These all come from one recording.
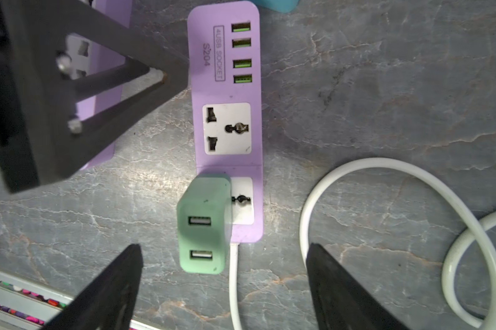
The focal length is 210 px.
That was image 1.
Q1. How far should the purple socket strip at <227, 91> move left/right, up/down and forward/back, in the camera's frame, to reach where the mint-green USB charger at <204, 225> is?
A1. 0.5 inches left / 2.9 inches down / 1.3 inches back.

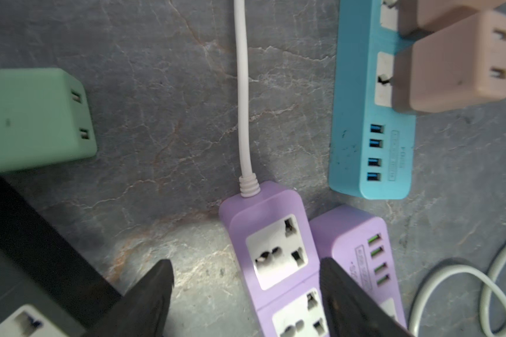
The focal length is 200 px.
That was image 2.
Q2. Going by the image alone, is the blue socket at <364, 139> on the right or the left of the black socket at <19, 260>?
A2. Right.

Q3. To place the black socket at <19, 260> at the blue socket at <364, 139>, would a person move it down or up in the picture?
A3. Up.

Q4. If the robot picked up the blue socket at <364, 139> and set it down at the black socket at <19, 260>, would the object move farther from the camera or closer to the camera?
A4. Closer.

